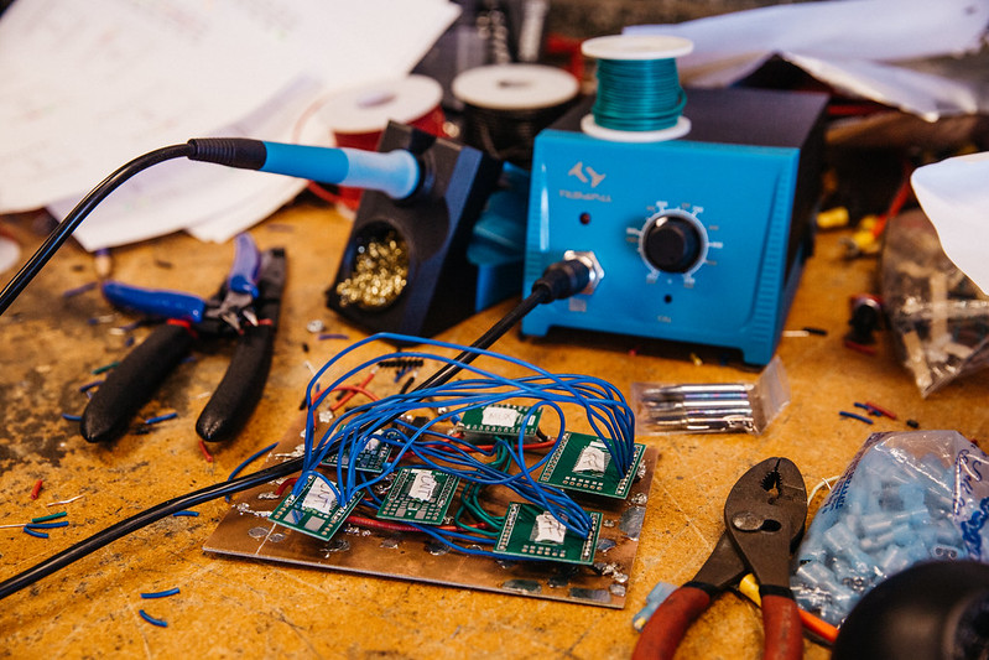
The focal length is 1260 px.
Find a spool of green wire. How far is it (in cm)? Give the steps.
Position in the image: (638, 88)
Edges: (636, 141), (638, 35)
Span in the image = √((638 − 636)² + (141 − 35)²) = 106 px
Physical span ≈ 4.9 cm
Depth = focal length × physical span ÷ span in the image = 1260 × 4.9 ÷ 106 = 58.2 cm
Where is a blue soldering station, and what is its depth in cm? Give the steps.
Position in the image: (676, 206)
Edges: (530, 208), (815, 206)
Span in the image = √((815 − 530)² + (208 − 206)²) = 285 px
Physical span ≈ 13.2 cm
Depth = focal length × physical span ÷ span in the image = 1260 × 13.2 ÷ 285 = 58.4 cm
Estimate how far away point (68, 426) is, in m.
0.575
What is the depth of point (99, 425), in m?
0.549
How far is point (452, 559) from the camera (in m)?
0.488
